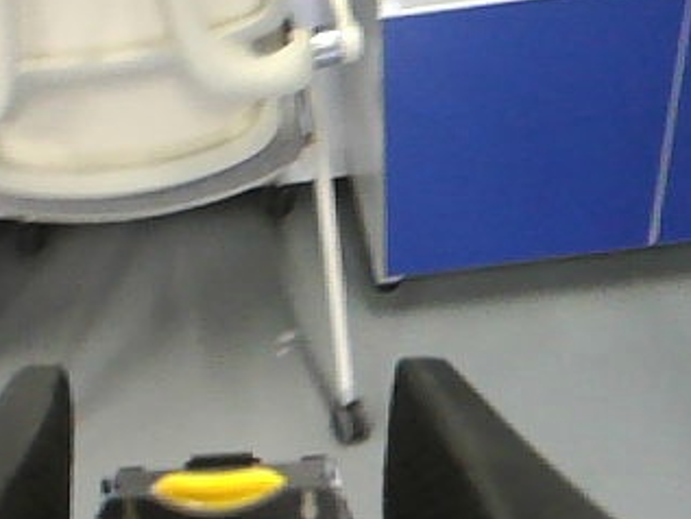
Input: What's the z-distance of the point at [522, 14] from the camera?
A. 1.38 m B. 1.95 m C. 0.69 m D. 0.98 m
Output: A. 1.38 m
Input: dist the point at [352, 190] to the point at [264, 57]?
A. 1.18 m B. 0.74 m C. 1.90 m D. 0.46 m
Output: B. 0.74 m
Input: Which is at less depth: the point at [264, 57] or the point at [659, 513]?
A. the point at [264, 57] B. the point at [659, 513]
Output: A. the point at [264, 57]
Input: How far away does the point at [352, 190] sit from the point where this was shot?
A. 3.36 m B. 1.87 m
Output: B. 1.87 m
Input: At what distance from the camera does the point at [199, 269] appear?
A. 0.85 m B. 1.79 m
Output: B. 1.79 m
